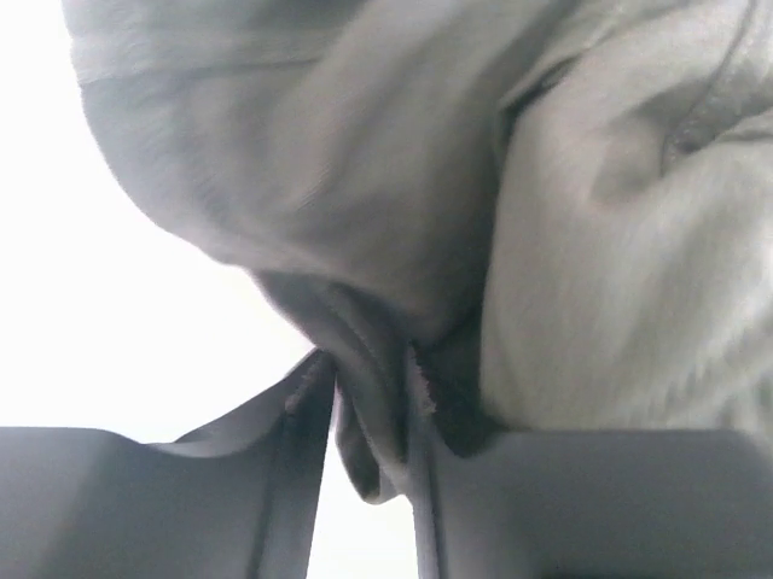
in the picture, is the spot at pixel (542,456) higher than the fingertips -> no
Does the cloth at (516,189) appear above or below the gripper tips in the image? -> above
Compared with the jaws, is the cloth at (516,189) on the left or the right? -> right
